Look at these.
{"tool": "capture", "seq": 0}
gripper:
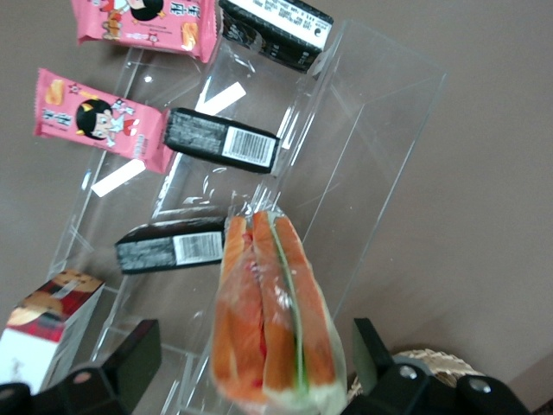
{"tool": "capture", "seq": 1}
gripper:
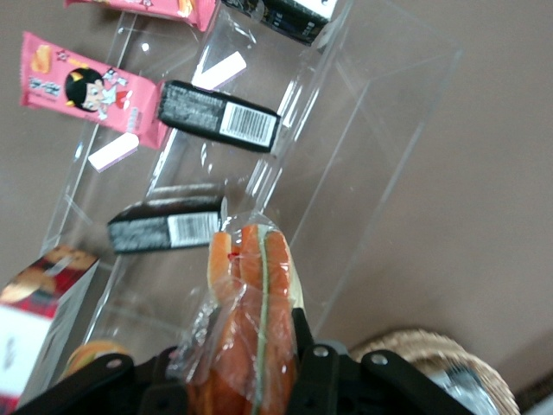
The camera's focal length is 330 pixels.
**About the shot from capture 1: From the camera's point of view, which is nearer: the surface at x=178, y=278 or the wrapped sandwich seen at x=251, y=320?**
wrapped sandwich seen at x=251, y=320

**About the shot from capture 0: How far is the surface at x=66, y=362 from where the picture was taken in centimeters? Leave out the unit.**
30.1

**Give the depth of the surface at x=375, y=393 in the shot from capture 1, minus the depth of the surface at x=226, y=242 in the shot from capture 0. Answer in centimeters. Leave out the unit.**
-10.4

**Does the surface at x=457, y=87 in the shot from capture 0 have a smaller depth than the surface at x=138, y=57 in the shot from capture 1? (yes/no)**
no

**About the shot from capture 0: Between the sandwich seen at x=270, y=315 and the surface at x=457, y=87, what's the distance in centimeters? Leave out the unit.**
36.1

